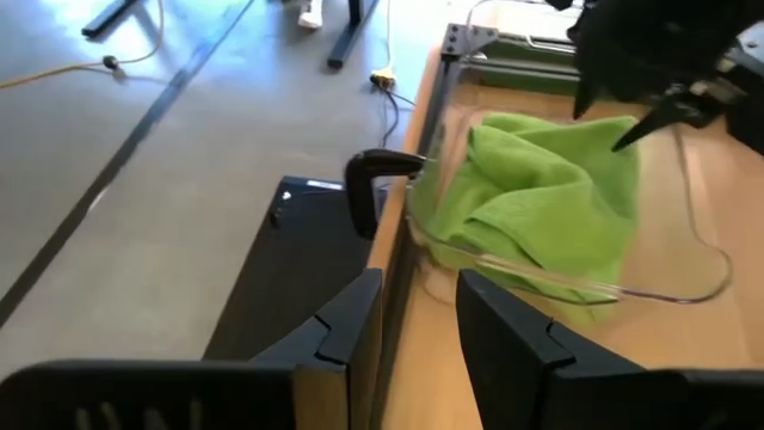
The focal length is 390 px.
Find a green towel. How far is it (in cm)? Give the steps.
Pixel: (537, 207)
Edge pixels: (465, 160), (637, 206)
Size in pixels = sqrt((637 - 465)**2 + (206 - 160)**2) = 178 px
Real size ~ 13.5 cm
Depth = focal length * real size / size in pixels = 390 * 13.5 / 178 = 29.6 cm
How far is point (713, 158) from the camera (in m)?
0.359
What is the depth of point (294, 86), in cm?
166.6
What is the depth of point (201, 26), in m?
1.937
